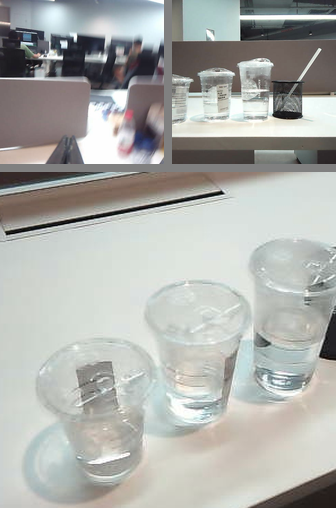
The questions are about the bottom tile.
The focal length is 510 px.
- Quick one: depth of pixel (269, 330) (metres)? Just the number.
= 0.489
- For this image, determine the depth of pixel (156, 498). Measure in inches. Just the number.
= 18.0
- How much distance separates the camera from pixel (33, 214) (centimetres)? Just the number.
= 86.5
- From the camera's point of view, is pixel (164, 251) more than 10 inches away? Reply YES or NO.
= YES
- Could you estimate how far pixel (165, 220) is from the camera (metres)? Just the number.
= 0.845
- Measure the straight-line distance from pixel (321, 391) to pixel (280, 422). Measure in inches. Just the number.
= 2.6
